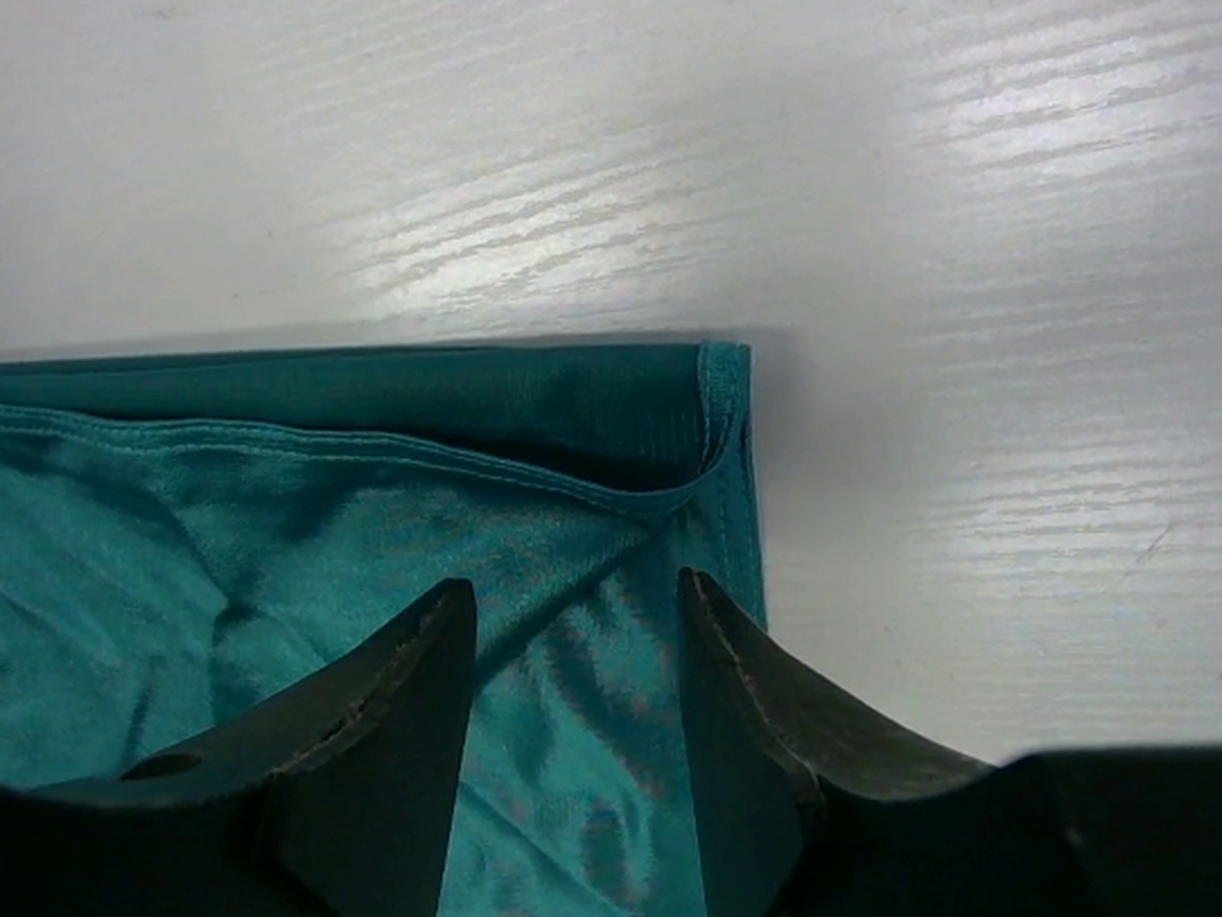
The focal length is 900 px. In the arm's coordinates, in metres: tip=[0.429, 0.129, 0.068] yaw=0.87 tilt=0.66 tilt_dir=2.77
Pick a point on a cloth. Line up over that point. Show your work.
Cloth: at (156, 540)
Where the gripper would land: (626, 526)
Error right in the image ≈ -0.120 m
Error up in the image ≈ -0.012 m
Image right, in the arm's axes = (cos(yaw), sin(yaw)) = (cos(0.87), sin(0.87)) = (0.645, 0.764)
Image up, in the arm's axes = (-sin(yaw), cos(yaw)) = (-0.764, 0.645)
Move = error right × image right + error up × image up = -0.120 × (0.645, 0.764) + (-0.012) × (-0.764, 0.645) = (-0.068, -0.099) m
Goal = tip + move = (0.429, 0.129) + (-0.068, -0.099) = (0.361, 0.030) m
Distance to move = √((-0.068)² + (-0.099)²) = 0.120 m
Lined up before the move (within 0.02 m)? 0.120 ≥ 0.02, so no
